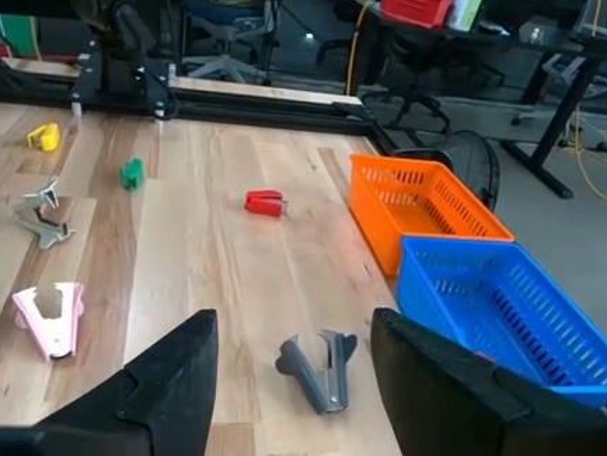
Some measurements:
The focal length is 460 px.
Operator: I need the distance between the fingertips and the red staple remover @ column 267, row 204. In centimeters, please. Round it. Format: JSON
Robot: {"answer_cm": 37}
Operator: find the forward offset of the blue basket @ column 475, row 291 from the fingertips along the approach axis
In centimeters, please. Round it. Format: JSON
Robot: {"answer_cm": 28}
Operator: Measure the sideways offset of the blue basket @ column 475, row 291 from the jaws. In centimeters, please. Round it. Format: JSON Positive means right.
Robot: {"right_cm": 19}
